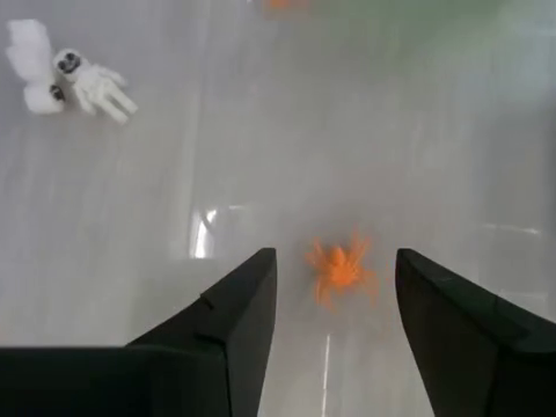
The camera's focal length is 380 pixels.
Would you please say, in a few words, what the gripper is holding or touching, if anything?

Nothing, as far as visible

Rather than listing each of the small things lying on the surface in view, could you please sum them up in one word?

Toys

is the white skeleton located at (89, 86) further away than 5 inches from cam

Yes.

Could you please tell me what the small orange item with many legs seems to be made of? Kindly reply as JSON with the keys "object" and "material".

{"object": "small orange item with many legs", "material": "plastic or rubber"}

